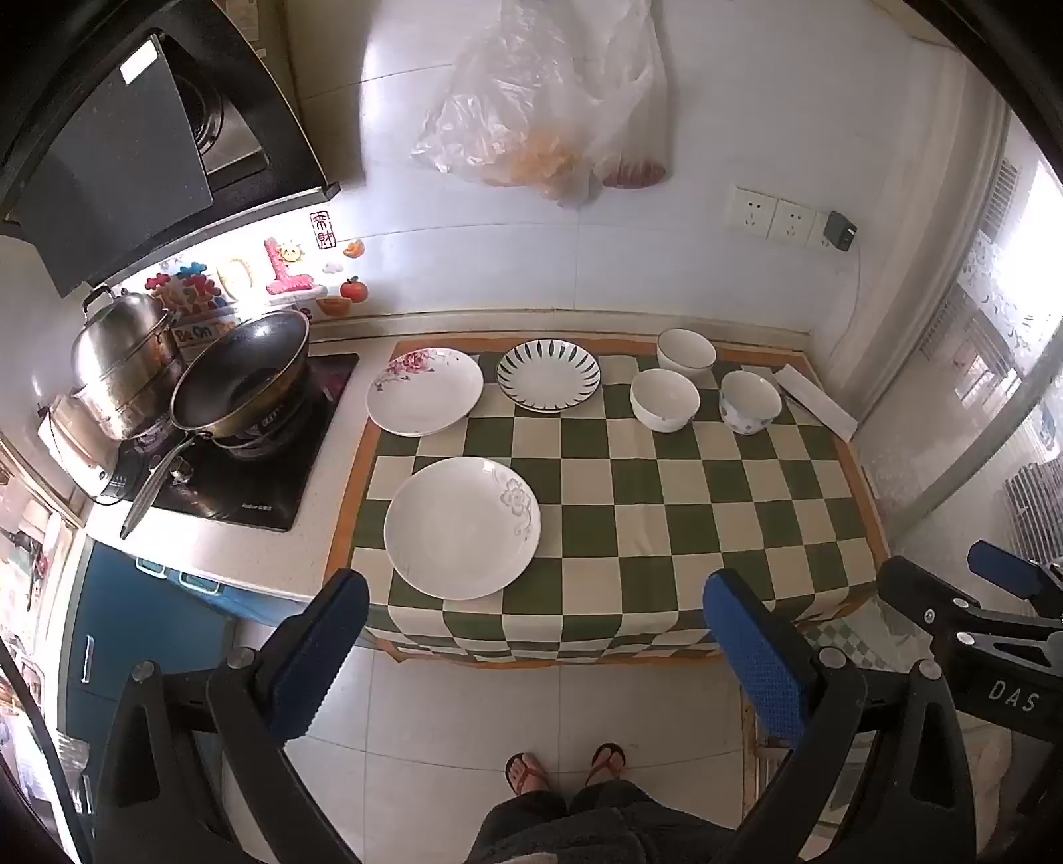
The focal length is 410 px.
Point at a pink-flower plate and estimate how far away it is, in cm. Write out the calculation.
Location: (426, 391)
Edge pixels: (367, 405), (483, 378)
Span in pixels = √((483 - 367)² + (405 - 378)²) = 119 px
True span ≈ 21.8 cm
Depth = focal length × true span / span in pixels = 410 × 21.8 / 119 = 75.1 cm
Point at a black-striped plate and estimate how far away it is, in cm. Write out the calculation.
Location: (549, 374)
Edge pixels: (501, 390), (594, 359)
Span in pixels = √((594 - 501)² + (390 - 359)²) = 98 px
True span ≈ 18.3 cm
Depth = focal length × true span / span in pixels = 410 × 18.3 / 98 = 76.6 cm
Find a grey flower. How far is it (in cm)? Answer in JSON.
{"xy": [462, 527], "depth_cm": 57.7}
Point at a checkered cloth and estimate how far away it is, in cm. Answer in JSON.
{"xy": [665, 506], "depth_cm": 60.2}
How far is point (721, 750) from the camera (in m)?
0.95
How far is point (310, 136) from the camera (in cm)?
44.0
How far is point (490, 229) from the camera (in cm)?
64.0
